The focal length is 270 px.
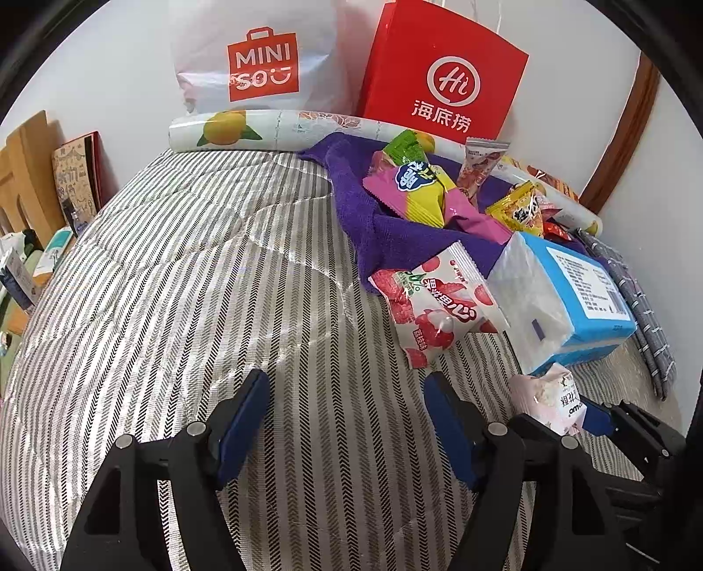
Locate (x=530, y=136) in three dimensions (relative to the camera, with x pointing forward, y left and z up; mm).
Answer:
(413, -412, 381)

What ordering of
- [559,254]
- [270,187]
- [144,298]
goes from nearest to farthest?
[144,298] → [559,254] → [270,187]

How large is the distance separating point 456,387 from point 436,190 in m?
0.14

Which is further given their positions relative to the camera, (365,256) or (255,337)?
(365,256)

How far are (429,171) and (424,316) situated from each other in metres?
0.12

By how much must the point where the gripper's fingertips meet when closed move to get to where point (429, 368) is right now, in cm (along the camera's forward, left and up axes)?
(1.3, -4.7, -0.1)

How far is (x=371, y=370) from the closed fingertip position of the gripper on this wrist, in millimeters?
14

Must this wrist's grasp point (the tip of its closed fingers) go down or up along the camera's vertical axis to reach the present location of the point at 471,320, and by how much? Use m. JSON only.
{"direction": "up", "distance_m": 0.026}

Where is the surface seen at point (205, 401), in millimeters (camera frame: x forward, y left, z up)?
(106, 65, -44)

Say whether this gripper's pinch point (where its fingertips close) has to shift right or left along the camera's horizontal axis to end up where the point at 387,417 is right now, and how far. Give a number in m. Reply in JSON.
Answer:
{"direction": "right", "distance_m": 0.019}

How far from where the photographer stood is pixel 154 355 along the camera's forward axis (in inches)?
4.46

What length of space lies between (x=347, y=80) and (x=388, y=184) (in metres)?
0.23

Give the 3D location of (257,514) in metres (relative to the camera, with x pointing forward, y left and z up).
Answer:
(0.080, 0.036, -0.084)

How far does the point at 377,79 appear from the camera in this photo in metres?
0.27

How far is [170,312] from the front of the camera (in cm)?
13.1

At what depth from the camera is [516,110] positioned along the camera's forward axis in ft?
1.21

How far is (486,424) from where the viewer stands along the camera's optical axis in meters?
0.08

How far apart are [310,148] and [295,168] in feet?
0.14

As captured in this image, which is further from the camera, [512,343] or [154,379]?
[512,343]

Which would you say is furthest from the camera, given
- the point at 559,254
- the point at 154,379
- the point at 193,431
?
the point at 559,254

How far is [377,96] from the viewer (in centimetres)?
29.4

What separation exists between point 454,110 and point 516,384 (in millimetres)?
387

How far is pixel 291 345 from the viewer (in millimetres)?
136

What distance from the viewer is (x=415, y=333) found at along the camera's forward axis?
148 mm

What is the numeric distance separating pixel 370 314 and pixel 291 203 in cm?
13.1

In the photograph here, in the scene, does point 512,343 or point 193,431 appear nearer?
point 193,431

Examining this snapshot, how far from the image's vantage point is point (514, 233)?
16.4 cm
